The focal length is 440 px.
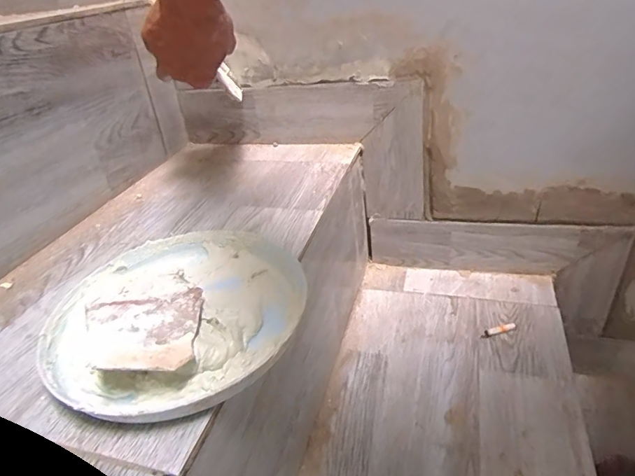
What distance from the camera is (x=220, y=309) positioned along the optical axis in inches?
12.46

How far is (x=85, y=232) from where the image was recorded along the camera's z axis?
1.512 feet

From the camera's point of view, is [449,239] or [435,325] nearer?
[435,325]

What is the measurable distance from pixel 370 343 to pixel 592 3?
447 millimetres

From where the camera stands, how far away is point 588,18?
1.504 ft

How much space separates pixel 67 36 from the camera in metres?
0.446

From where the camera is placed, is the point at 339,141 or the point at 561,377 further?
the point at 339,141

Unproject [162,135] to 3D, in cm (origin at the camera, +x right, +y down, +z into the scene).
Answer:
(-21.1, -14.0, 59.6)

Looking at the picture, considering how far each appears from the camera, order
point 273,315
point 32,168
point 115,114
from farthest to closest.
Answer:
point 115,114, point 32,168, point 273,315

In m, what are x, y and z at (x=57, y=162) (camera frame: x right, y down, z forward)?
(-0.265, -0.077, 0.445)

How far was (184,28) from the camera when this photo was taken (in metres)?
0.390

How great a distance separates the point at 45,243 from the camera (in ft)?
1.445

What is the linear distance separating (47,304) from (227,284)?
151 mm

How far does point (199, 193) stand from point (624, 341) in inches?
25.78

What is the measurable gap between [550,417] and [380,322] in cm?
21.9

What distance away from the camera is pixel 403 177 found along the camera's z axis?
0.596 meters

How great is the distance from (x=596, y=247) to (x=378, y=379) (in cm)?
34.0

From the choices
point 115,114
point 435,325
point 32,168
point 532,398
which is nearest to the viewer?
point 32,168

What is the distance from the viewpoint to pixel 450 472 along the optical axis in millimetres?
409

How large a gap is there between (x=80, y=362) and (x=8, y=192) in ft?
0.694

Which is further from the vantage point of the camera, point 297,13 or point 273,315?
point 297,13

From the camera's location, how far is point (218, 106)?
24.12 inches

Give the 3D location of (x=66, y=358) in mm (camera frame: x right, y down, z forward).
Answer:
(-167, 80, 290)
